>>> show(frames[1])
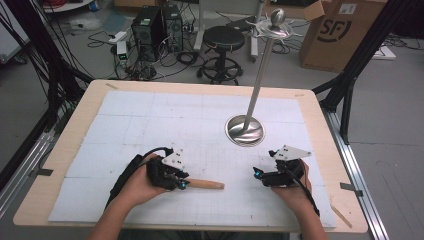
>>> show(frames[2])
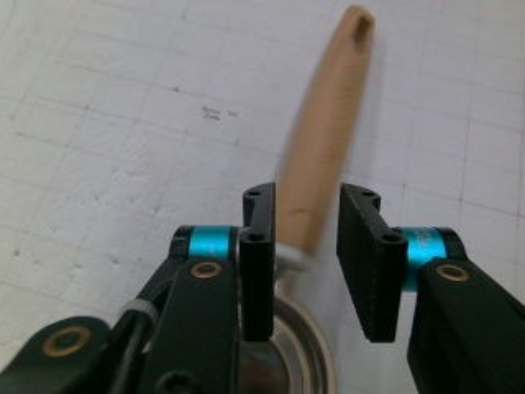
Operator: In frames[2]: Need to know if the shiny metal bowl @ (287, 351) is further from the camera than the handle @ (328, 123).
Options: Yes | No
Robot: No
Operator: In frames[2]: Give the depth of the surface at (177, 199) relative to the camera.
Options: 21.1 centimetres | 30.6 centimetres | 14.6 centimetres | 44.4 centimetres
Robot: 14.6 centimetres
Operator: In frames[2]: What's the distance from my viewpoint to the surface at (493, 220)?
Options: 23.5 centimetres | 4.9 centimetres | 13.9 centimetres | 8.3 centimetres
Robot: 13.9 centimetres
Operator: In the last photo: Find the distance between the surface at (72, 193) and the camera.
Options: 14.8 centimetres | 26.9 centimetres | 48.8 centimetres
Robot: 14.8 centimetres
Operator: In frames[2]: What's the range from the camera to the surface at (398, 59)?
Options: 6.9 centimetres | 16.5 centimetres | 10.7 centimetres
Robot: 16.5 centimetres
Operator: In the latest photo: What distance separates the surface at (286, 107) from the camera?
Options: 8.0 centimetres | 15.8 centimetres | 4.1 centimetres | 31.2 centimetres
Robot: 15.8 centimetres
